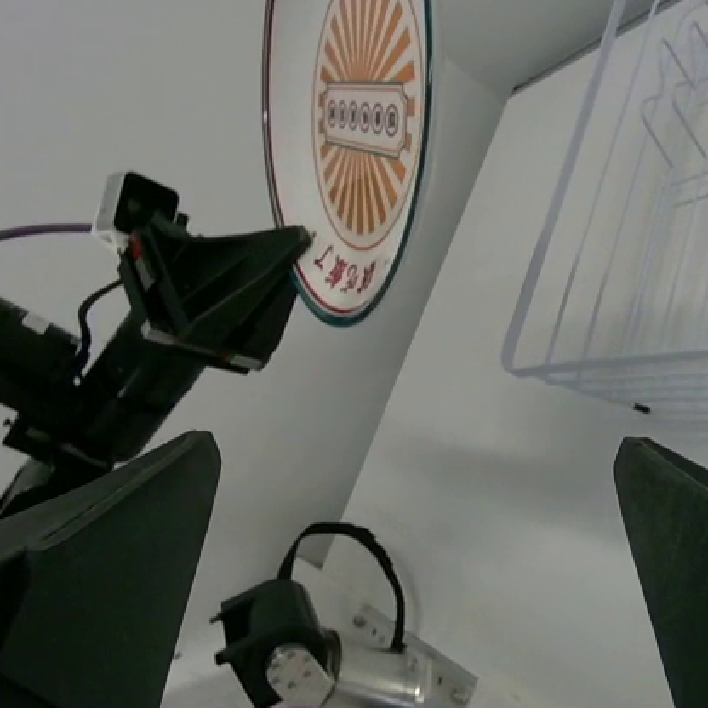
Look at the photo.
**left or right to line up w/ the held plate @ column 351, row 119? Reply in plain English.**
left

**how far forward must the claw go to be level with the held plate @ column 351, row 119
Reply in plain English.**
Something like 19.7cm.

